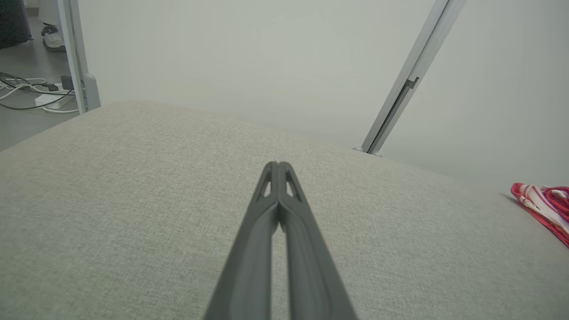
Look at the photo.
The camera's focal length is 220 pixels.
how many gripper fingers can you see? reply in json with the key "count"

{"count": 2}

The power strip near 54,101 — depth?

~97.3 cm.

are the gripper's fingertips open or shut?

shut

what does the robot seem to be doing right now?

nothing yet, just hovering over the table

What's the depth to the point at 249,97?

~71.8 cm.

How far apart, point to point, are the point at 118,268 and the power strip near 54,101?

~128.4 cm.

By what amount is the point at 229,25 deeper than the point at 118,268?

~44.4 cm.

